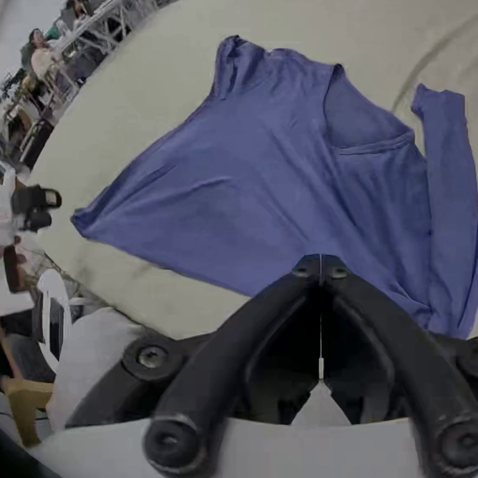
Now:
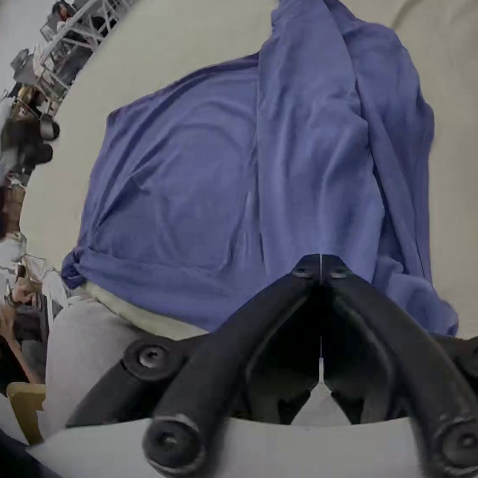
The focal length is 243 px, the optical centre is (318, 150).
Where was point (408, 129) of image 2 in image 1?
[420, 173]
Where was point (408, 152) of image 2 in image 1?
[419, 191]
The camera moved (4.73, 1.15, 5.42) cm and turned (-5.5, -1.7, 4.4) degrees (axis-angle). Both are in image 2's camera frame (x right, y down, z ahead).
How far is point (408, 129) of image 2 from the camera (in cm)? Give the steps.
Same point in image 1: (420, 173)
Lens distortion: too large to triangulate
Depth by eye ≈ 22.6 cm
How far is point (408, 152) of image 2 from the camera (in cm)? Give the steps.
Same point in image 1: (419, 191)
Lens distortion: too large to triangulate
Depth by eye ≈ 21.7 cm
